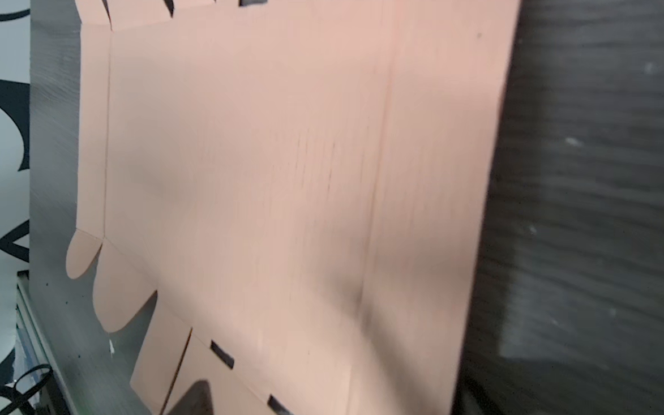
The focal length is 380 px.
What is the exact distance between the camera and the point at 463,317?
96mm

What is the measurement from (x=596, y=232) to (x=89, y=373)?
38.5 cm

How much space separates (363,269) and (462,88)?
0.056m

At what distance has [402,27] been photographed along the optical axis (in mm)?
93

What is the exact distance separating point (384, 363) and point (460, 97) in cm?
7.3

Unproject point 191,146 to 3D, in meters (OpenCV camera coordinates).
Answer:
(-0.065, -0.027, 0.175)

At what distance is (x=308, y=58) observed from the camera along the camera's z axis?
0.118 metres

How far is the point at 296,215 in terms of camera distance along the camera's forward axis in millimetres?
130

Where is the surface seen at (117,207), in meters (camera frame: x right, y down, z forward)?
(-0.139, -0.001, 0.249)

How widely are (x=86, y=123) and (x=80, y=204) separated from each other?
62 mm

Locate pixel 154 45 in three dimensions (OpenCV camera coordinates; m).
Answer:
(-0.094, -0.081, 0.197)

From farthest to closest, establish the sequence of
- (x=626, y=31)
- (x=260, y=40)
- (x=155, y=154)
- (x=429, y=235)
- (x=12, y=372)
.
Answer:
(x=12, y=372)
(x=155, y=154)
(x=260, y=40)
(x=429, y=235)
(x=626, y=31)

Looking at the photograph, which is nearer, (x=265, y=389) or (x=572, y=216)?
(x=572, y=216)

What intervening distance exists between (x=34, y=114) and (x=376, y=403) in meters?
0.520

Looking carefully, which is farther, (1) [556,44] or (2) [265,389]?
(2) [265,389]

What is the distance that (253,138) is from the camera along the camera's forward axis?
14.2cm

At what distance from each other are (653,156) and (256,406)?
0.150m

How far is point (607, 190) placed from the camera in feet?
0.249

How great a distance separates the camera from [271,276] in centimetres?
14.2

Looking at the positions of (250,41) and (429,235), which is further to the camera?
(250,41)

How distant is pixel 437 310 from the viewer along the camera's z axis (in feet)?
0.331

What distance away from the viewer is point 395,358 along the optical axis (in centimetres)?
11.1

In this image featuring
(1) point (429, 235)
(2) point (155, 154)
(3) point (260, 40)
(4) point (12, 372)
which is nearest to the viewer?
(1) point (429, 235)
